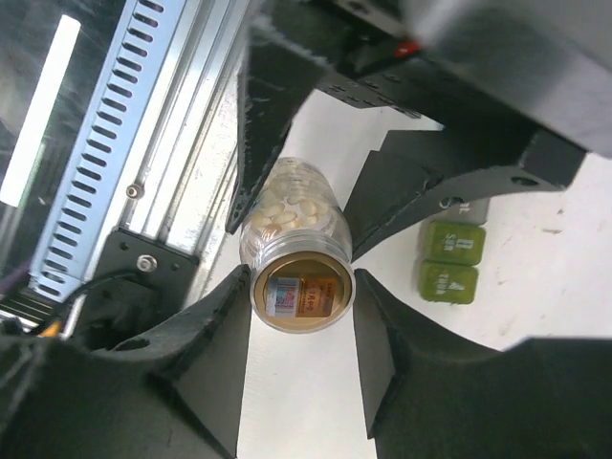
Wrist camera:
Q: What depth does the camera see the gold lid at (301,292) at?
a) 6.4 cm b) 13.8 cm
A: b)
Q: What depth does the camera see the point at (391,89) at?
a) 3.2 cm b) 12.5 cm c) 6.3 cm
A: b)
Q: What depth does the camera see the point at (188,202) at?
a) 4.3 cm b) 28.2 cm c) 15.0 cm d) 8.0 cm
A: b)
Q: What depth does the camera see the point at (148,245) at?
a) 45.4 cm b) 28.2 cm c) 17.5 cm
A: b)
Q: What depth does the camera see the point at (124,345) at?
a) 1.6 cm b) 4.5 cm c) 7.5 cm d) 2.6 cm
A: c)
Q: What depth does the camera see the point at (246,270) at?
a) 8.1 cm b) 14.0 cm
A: b)
